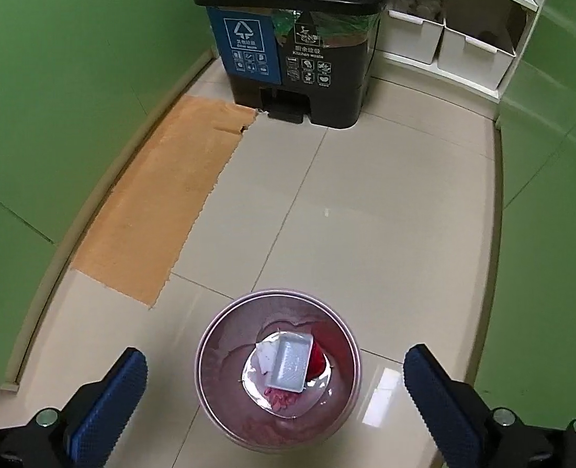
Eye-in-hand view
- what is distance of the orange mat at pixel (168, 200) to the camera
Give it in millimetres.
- approx. 732mm
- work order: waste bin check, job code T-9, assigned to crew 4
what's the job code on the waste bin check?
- the job code is T-9.
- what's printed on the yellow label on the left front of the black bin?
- the label is blue, with a recycling triangle
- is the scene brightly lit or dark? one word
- bright
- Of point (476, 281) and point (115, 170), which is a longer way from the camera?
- point (115, 170)
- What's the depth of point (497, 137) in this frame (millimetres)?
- approx. 776mm
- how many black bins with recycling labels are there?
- just one
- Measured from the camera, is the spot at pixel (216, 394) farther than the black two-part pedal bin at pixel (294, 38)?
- nope
